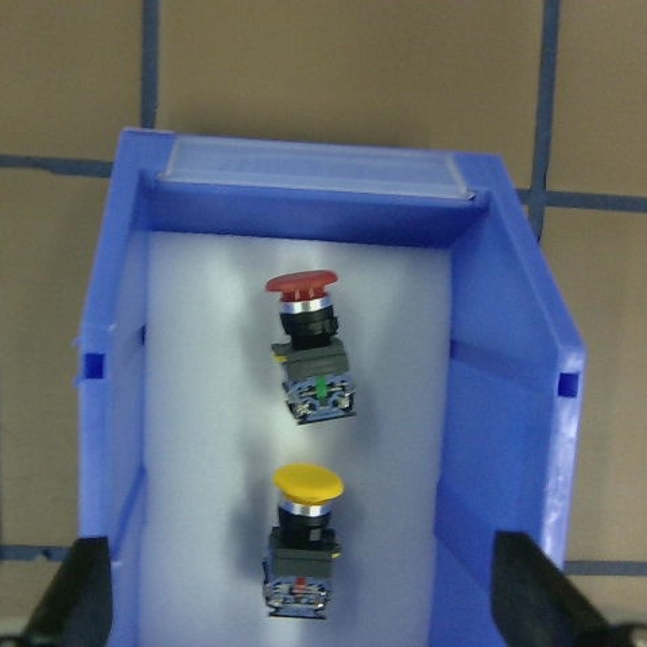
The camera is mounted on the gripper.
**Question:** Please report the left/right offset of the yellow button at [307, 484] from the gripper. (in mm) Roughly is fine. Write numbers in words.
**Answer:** Right by eighteen millimetres.

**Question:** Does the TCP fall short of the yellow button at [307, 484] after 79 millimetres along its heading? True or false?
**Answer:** True.

